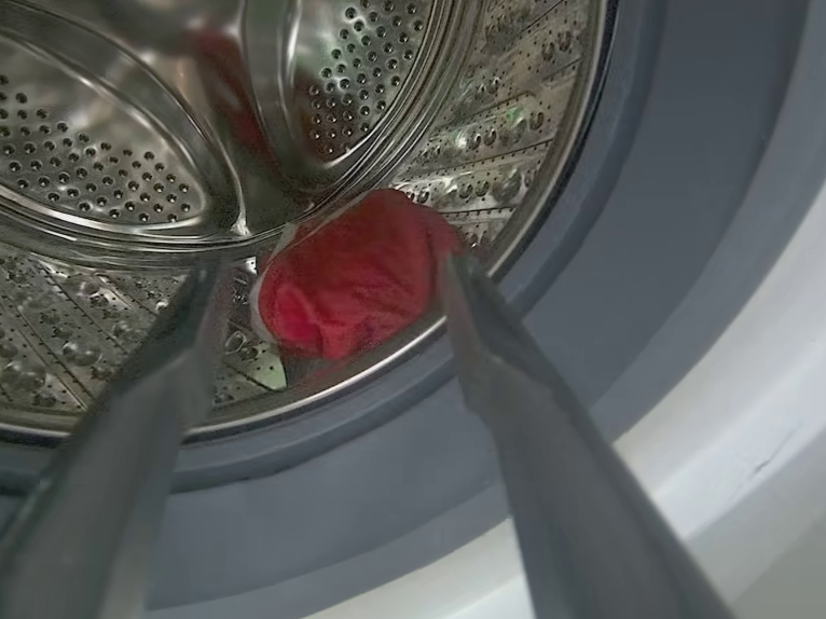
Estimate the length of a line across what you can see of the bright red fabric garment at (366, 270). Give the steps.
Real size ≈ 16.1 cm
Edges: (267, 330), (447, 221)
Size in pixels = sqrt((447 - 267)^2 + (330 - 221)^2) = 210 px
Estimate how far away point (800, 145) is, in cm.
13.7
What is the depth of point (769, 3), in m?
0.120
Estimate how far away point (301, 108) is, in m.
0.506
